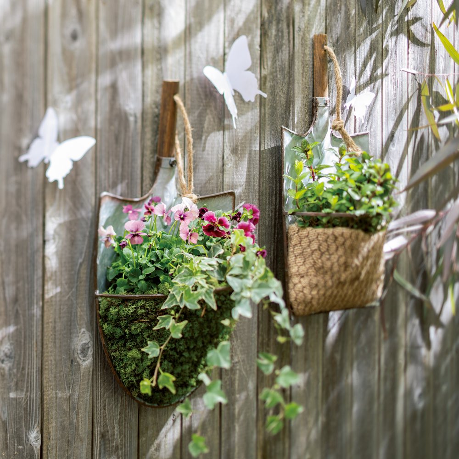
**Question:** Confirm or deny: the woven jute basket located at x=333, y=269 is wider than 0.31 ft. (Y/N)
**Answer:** Y

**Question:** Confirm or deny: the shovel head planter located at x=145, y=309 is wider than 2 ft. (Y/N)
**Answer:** N

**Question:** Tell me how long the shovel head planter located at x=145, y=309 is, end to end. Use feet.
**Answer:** Measured along its longest side, the shovel head planter located at x=145, y=309 is about 1.9 ft.

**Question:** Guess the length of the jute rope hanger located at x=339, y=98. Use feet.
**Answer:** The maximum extent of the jute rope hanger located at x=339, y=98 is roughly 0.7 ft.

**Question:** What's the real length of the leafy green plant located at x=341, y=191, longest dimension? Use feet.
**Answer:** Measured along its longest side, the leafy green plant located at x=341, y=191 is about 0.7 ft.

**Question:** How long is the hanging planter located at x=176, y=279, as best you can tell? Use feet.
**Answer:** In real life, the hanging planter located at x=176, y=279 is about 1.9 ft long.

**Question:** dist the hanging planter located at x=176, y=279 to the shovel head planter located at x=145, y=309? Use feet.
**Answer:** The real-world distance between the hanging planter located at x=176, y=279 and the shovel head planter located at x=145, y=309 is approximately 0.3 ft.

